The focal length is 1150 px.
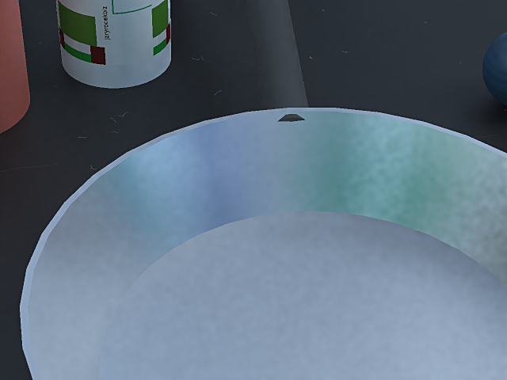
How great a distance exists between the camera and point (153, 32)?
0.612 metres

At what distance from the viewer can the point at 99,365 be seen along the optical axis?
464mm

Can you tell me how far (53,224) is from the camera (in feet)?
1.535

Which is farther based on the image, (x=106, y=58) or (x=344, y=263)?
(x=106, y=58)

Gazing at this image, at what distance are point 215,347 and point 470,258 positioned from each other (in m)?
0.127

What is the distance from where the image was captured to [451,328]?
485mm

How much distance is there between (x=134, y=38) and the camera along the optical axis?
60.6 cm

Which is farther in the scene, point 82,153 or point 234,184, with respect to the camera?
point 82,153

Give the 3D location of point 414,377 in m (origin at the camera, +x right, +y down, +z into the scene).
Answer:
(0.065, 0.076, 0.463)

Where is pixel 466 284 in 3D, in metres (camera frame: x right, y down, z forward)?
(0.094, 0.042, 0.506)

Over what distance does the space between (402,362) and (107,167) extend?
15.1 centimetres

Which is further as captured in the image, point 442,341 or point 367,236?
point 367,236

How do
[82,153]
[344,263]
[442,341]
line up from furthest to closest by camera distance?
[82,153], [344,263], [442,341]

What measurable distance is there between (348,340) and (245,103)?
0.594ft

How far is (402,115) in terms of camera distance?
0.610 m

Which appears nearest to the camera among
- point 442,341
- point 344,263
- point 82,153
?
point 442,341

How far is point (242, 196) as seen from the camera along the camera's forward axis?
1.752 ft

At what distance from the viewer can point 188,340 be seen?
0.476m

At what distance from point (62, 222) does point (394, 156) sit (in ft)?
0.521

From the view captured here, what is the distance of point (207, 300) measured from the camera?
1.621 feet

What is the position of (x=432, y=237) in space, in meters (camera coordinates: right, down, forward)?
(0.083, 0.022, 0.529)

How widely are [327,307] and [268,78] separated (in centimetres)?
12.2

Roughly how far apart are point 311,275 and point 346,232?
3.4 cm
